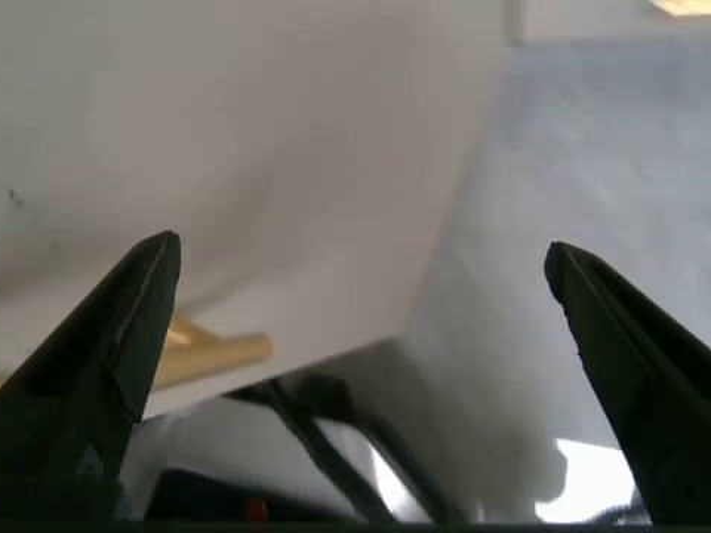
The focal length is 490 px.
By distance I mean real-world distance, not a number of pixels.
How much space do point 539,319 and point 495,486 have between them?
0.816ft

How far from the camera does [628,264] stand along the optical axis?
2.151ft

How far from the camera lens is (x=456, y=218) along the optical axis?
70.8cm

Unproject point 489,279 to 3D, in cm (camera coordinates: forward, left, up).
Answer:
(69.1, -18.6, -1.8)

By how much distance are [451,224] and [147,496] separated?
53.3cm

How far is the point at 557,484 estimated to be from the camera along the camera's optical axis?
678mm

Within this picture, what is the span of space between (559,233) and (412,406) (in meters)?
0.324

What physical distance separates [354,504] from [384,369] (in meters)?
0.265

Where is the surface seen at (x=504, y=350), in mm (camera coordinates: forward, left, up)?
(697, -209, -118)

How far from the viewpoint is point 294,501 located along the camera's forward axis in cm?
51.5

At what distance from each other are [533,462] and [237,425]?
419 millimetres

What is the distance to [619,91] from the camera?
2.134ft

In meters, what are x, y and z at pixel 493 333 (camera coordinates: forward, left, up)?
(0.699, -0.195, -0.095)

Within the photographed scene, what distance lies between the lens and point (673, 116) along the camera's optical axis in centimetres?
63.7

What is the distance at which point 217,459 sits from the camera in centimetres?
53.8

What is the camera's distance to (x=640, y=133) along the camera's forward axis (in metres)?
0.645

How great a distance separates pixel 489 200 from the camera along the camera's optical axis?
2.271 feet

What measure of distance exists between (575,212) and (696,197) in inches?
5.60
